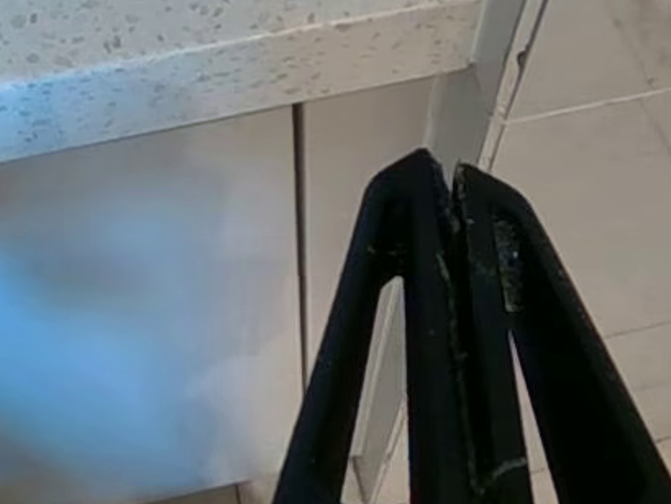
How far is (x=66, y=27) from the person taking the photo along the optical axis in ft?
0.956

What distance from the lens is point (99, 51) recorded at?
28.9 cm

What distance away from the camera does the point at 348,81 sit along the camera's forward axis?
0.315 m

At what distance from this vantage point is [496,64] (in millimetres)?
310

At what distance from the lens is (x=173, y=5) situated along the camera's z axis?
29.5 cm

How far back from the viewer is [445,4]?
11.66 inches

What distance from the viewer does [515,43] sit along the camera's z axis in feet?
0.961
